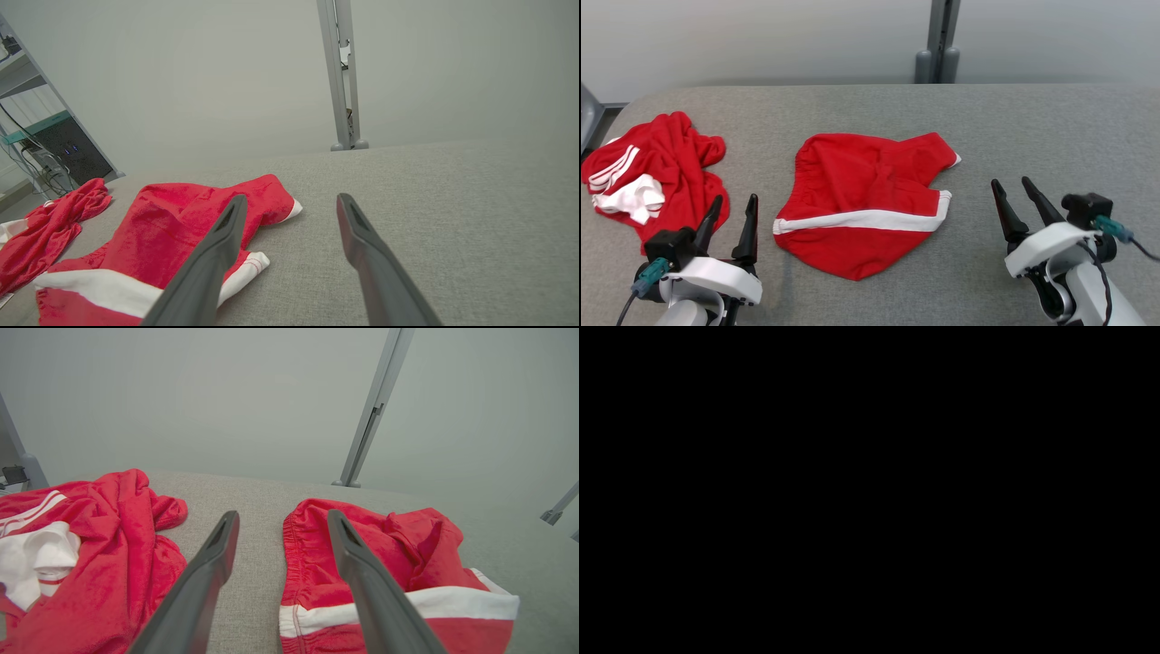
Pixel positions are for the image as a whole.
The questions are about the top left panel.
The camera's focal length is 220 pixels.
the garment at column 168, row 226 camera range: 21.0 cm
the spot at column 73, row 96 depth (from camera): 76.6 cm
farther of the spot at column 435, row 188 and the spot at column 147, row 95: the spot at column 147, row 95
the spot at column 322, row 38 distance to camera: 52.2 cm
